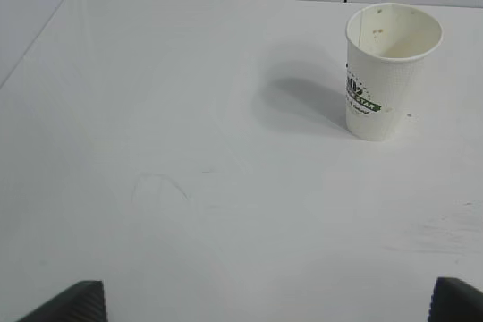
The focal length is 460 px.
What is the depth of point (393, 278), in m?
0.386
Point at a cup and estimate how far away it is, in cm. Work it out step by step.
Location: (390, 36)
Endpoints: (347, 51), (412, 85)
Size in pixels = √((412 - 347)² + (85 - 51)²) = 73 px
Physical size ≈ 6.5 cm
Distance = focal length × physical size / size in pixels = 460 × 6.5 / 73 = 41.0 cm
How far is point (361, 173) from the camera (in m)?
0.457
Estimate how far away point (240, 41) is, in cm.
59.0
